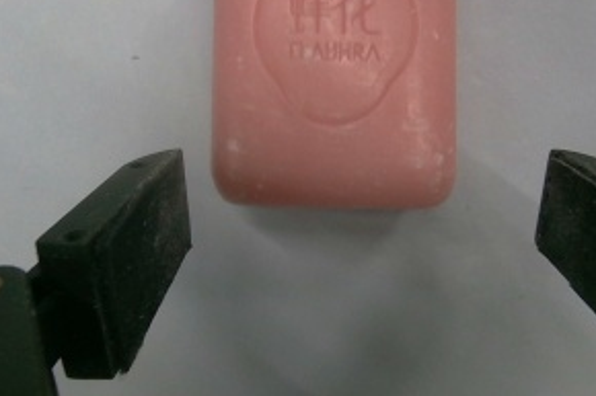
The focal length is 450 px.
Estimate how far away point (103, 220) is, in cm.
6.5
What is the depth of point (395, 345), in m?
0.117
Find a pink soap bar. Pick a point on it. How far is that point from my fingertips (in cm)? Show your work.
Where the fingertips would meet: at (363, 177), depth ≈ 11.2 cm
Pink soap bar: at (336, 7), depth ≈ 8.8 cm
Ahead = object depth - fingertip depth = 8.8 - 11.2 = -2.4 cm
Right of the fingertips ≈ -0.7 cm
Down from the fingertips ≈ -3.5 cm
Distance = √(ahead² + right² + down²) = √((-2.4)² + (-0.7)² + (-3.5)²) = 4.3 cm
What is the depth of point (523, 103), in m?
0.116
